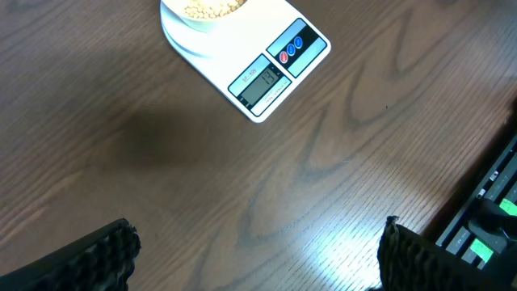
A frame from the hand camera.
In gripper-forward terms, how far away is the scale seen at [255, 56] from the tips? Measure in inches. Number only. 11.3
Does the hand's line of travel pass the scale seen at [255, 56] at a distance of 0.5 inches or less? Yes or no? no
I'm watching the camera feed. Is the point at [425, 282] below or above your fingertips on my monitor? below
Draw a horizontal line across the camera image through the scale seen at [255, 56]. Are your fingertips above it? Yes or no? no
